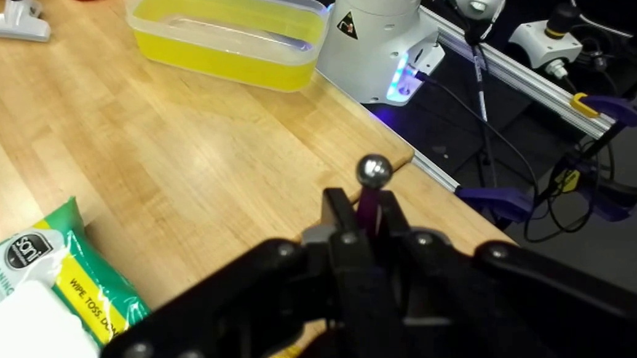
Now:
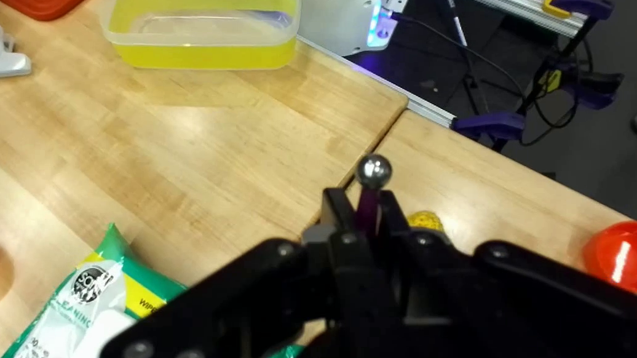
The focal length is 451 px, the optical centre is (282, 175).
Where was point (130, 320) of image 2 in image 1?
[52, 296]
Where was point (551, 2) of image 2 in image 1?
[581, 99]
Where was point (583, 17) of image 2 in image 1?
[611, 121]
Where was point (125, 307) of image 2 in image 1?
[53, 283]
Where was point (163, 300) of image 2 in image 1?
[98, 286]
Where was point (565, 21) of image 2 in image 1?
[592, 121]
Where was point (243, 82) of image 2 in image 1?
[251, 97]
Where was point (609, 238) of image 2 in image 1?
hidden
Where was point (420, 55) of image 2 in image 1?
[437, 119]
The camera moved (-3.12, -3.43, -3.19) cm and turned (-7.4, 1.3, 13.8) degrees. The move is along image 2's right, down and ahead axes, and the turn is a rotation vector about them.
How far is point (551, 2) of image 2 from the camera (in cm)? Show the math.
Match in image 1: (581, 99)
Lens distortion: small
Without the rotation = (581, 99) rotated by (7.4, -1.3, -13.8) degrees = (544, -31)
Shift in y = -31 - 2 = -33 px
Pixels from centre = -31 - 175 = -206 px
Depth = (focal length · move down - pixels from centre · move ahead) / shift = (451 · (-3.43) - (-206) · (-3.19)) / (-33) = (-1546.93 - 657.14) / (-33) = -2204.07 / (-33) = 66.8 cm
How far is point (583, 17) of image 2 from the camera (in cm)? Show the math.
Match in image 1: (611, 121)
Lens distortion: small
Without the rotation = (611, 121) rotated by (7.4, -1.3, -13.8) degrees = (577, -16)
Shift in y = -16 - 17 = -33 px
Pixels from centre = -16 - 175 = -191 px
Depth = (focal length · move down - pixels from centre · move ahead) / shift = (451 · (-3.43) - (-191) · (-3.19)) / (-33) = (-1546.93 - 609.29) / (-33) = -2156.22 / (-33) = 65.3 cm
